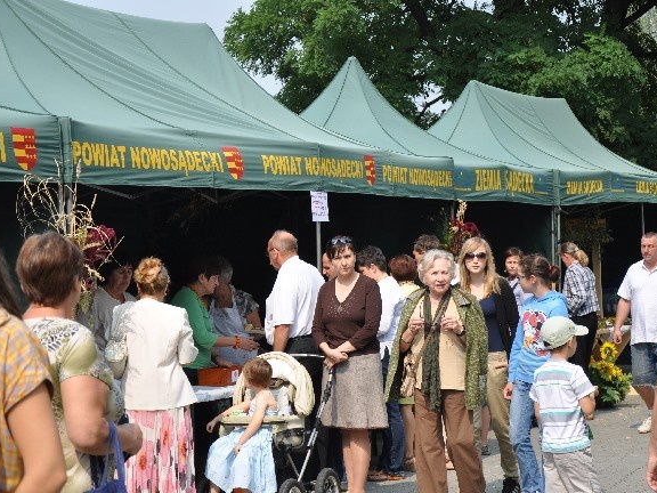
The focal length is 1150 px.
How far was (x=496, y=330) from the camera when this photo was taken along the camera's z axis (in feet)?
28.2

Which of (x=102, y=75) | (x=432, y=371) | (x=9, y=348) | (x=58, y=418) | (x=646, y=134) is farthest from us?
(x=646, y=134)

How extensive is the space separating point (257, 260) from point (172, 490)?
16.9 ft

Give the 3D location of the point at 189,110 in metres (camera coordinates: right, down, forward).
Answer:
(-1.13, -1.11, 9.45)

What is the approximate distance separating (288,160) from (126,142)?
5.97 feet

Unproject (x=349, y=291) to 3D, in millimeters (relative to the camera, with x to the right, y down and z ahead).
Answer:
(151, 322, 8241)

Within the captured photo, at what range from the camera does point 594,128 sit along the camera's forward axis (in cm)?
2587

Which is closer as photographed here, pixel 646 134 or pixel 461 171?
pixel 461 171

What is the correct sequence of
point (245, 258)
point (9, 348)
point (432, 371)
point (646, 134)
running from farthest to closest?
point (646, 134) → point (245, 258) → point (432, 371) → point (9, 348)

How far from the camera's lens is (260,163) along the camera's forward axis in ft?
29.5

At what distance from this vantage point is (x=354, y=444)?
26.8ft

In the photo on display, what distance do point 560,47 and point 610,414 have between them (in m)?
15.4

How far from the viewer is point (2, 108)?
717cm

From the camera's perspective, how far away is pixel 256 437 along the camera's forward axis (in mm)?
7635

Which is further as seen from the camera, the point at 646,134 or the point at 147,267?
the point at 646,134

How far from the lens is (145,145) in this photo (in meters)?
7.99

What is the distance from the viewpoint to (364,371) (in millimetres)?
8138

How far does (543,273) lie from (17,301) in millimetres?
5636

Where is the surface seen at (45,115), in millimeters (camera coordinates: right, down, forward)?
(-1759, -811, 7184)

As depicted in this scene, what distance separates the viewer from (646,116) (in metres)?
28.0

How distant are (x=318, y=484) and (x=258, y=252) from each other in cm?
473

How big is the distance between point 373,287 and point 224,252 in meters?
3.94

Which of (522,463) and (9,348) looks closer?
(9,348)
